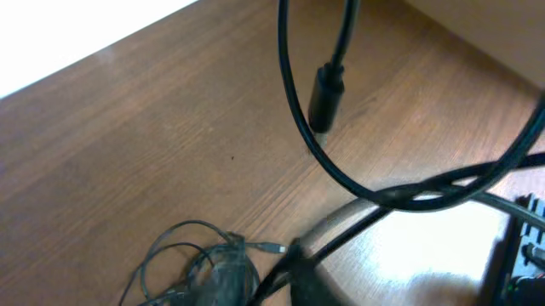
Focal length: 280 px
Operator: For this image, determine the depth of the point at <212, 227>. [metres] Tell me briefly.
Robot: Along the camera's viewing axis, the point at <212, 227> is 0.382m out.
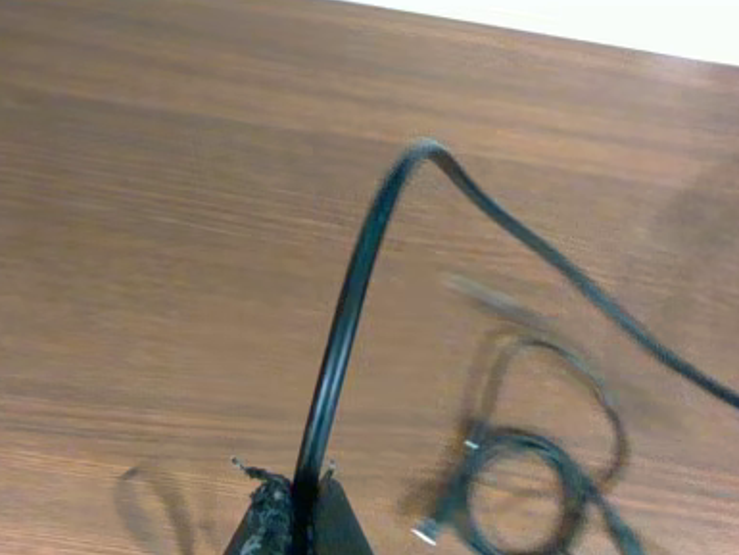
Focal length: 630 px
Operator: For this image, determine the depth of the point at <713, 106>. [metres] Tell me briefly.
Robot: Along the camera's viewing axis, the point at <713, 106> is 0.603m out.
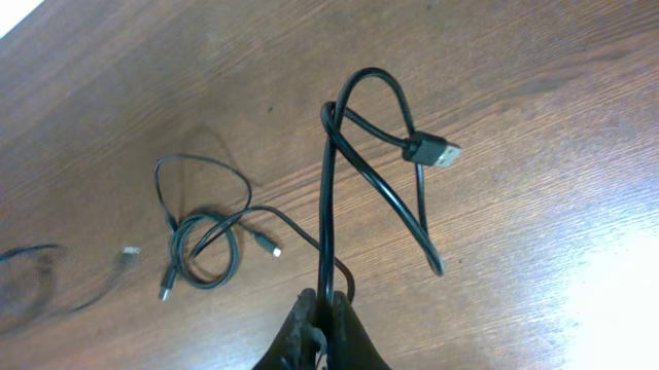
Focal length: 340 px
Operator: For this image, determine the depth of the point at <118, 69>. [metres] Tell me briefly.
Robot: Along the camera's viewing axis, the point at <118, 69> is 0.431m out.
